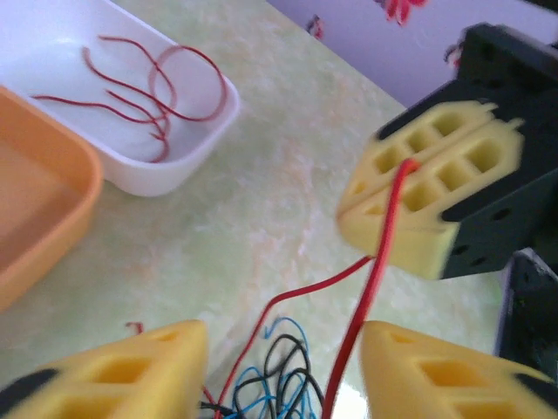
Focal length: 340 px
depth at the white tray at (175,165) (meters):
0.286
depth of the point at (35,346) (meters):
0.240
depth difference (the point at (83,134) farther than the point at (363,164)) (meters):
0.135
